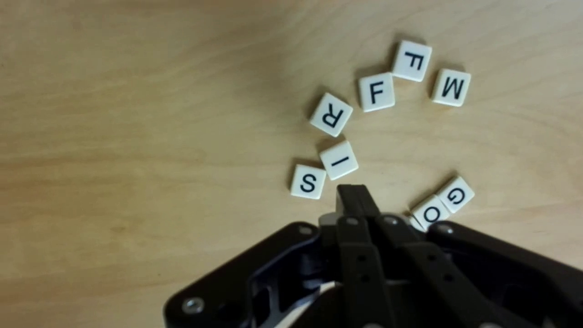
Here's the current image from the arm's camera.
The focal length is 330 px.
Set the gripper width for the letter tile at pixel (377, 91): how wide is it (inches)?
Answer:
It measures about 0.8 inches.
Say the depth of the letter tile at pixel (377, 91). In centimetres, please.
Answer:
Estimated at 18.4 centimetres.
